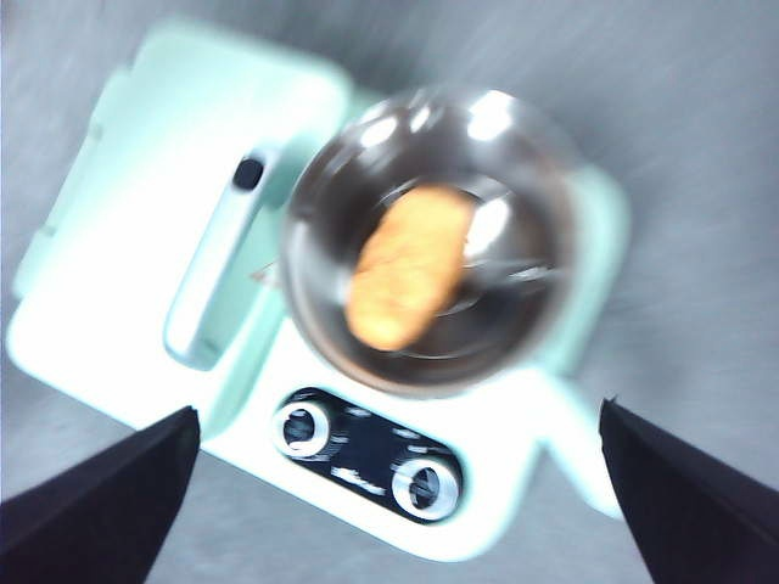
[INFO] the orange-brown potato @ column 407, row 263 distance (gripper tips): 15.8 centimeters
